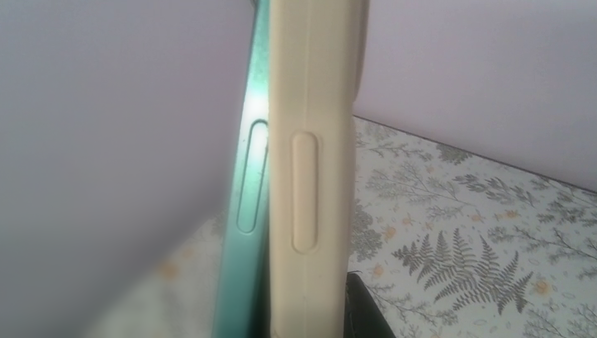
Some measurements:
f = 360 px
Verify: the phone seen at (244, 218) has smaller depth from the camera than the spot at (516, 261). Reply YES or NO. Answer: YES
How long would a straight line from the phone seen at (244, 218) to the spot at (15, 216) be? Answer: 60.2 cm
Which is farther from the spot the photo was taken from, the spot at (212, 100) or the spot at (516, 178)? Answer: the spot at (212, 100)
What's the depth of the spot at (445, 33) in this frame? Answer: 39.5 cm
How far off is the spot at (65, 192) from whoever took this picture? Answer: 54.6 cm
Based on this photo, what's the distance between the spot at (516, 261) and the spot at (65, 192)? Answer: 61.8 cm
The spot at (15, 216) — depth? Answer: 51.9 cm
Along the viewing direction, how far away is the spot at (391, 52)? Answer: 48.5 cm
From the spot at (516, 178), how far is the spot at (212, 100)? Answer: 49.5 cm
